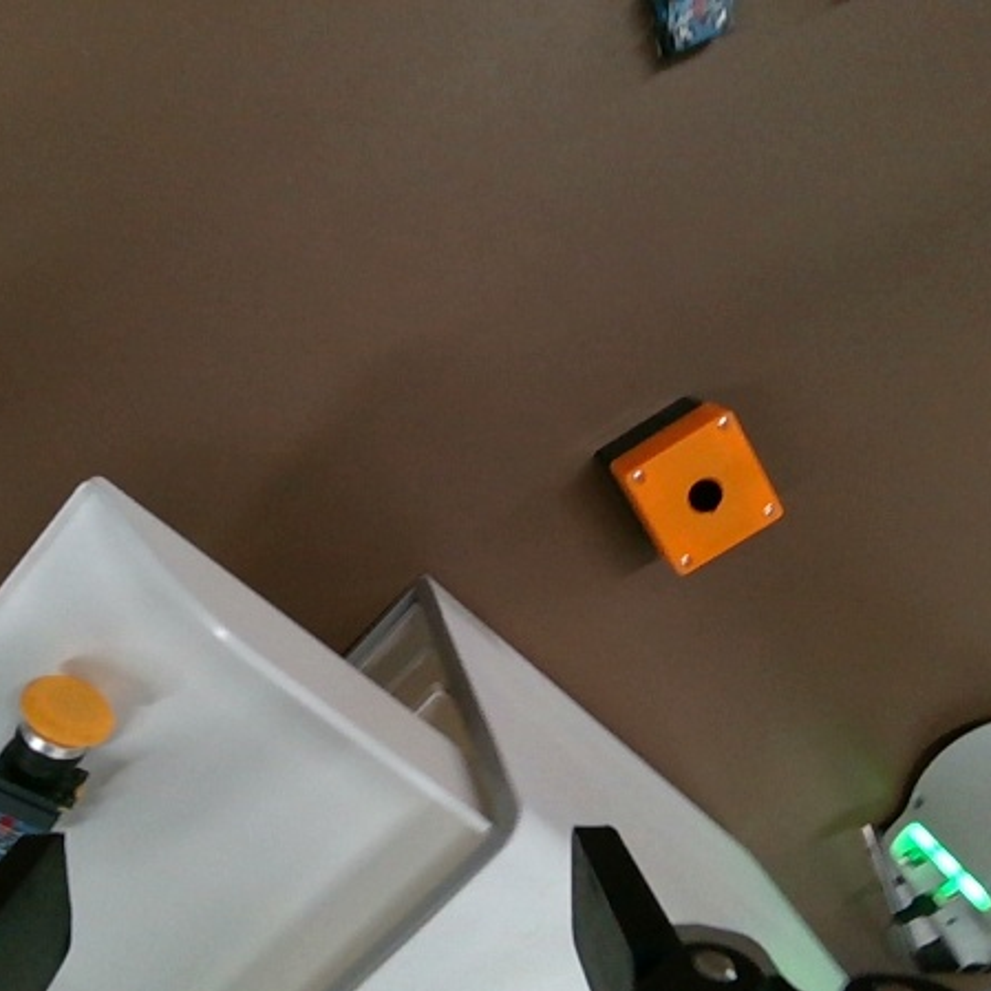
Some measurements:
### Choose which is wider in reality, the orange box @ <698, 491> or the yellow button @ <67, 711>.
orange box

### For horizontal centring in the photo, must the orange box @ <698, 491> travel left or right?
left

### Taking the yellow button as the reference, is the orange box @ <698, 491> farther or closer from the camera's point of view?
farther

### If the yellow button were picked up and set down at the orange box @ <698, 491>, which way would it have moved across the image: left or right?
right

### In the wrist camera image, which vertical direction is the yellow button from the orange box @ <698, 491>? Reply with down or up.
down

